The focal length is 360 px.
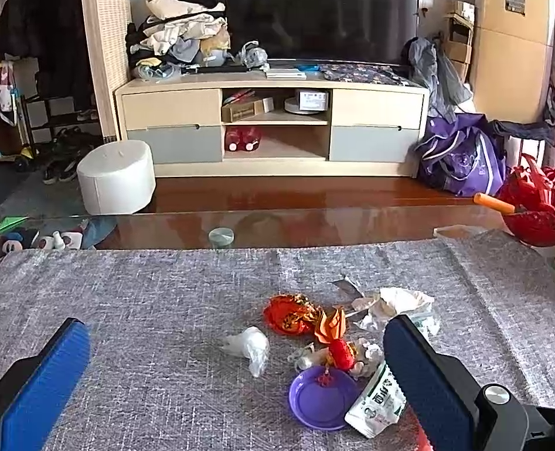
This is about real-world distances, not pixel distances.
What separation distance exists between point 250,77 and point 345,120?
0.484 meters

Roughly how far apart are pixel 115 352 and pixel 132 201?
102.4cm

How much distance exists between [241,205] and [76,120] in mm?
1173

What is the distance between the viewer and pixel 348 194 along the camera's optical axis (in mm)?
1626

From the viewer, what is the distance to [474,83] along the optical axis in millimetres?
1703

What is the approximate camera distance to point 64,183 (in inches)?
64.77

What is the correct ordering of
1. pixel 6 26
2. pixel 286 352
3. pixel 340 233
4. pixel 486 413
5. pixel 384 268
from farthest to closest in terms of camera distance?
pixel 6 26, pixel 340 233, pixel 384 268, pixel 286 352, pixel 486 413

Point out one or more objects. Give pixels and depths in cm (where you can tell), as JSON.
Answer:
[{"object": "purple lid", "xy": [321, 398], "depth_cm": 35.6}, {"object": "white-and-green wrapper", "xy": [377, 398], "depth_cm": 33.6}, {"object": "red-orange ornament", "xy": [289, 313], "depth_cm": 42.8}, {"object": "grey table mat", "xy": [122, 310], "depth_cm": 45.7}, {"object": "clear plastic scrap", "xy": [252, 348]}]

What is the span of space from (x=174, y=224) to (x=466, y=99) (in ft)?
5.671

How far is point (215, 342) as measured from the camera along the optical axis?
0.425m

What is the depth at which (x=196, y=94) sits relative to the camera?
1511mm

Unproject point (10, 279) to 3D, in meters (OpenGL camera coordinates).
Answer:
(-0.448, -0.096, -0.484)

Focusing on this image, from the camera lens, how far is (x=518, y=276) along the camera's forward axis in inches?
20.72

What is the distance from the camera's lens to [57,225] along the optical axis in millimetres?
650

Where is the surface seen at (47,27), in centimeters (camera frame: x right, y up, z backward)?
(-123.6, 110.3, -146.9)

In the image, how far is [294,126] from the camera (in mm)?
1868

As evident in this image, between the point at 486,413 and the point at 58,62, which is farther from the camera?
the point at 58,62

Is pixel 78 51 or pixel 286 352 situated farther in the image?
pixel 78 51
